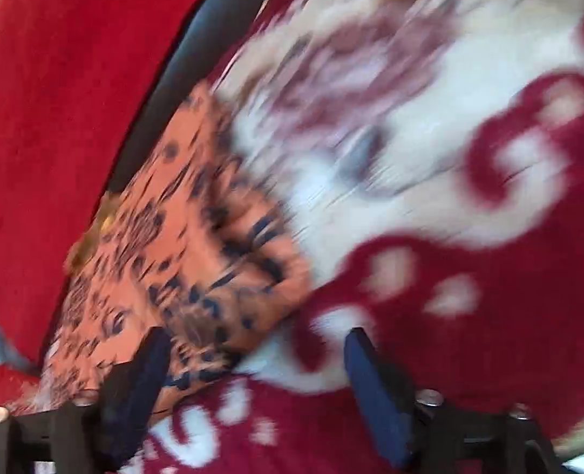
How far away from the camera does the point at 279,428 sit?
0.142 meters

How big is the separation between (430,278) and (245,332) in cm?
9.6

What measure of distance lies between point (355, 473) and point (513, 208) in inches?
4.90

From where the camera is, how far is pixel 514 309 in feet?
0.337

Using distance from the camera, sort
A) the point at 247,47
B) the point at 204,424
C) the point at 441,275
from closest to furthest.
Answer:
the point at 441,275 < the point at 204,424 < the point at 247,47

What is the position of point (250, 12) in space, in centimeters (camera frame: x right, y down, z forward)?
(-4.8, -31.1, 38.1)

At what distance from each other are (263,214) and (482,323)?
5.06 inches

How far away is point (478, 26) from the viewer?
0.141 m

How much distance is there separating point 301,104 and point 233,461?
9.01 inches

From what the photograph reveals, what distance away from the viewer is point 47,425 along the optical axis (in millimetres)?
57

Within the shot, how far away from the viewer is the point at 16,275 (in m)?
0.594

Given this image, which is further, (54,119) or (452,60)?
(54,119)

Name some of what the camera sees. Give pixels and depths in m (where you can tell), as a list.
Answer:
- red cushion (76, 79): 0.398 m
- orange cloth (184, 235)
- blanket (518, 295): 0.103 m

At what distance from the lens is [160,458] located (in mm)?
189

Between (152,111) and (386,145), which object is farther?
(152,111)

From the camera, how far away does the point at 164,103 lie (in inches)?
17.32

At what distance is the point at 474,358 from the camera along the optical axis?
0.105 m

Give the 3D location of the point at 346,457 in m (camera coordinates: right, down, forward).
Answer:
(0.026, 0.092, 0.116)
